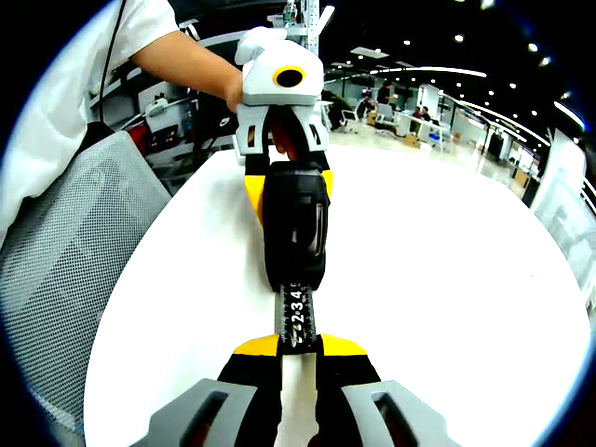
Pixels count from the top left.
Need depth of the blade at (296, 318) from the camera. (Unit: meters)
0.120
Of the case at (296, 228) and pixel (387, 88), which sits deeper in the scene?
pixel (387, 88)
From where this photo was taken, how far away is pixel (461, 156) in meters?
3.119
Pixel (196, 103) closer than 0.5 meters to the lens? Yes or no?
no
